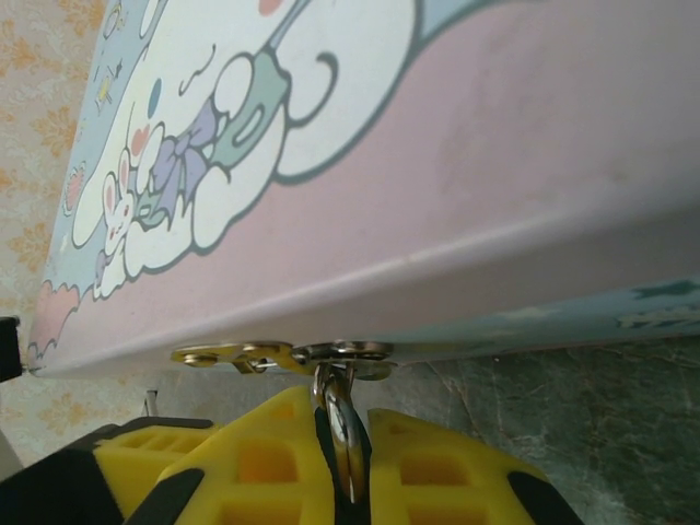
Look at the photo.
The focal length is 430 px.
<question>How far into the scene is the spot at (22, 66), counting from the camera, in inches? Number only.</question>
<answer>18.6</answer>
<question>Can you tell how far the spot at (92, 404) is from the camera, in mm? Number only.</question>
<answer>565</answer>
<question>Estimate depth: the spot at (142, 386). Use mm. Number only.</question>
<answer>591</answer>
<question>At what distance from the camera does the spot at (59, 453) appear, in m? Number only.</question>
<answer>0.150</answer>
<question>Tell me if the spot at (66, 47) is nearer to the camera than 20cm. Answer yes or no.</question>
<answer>No.</answer>
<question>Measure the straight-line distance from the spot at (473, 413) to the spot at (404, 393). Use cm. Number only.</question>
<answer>3.1</answer>
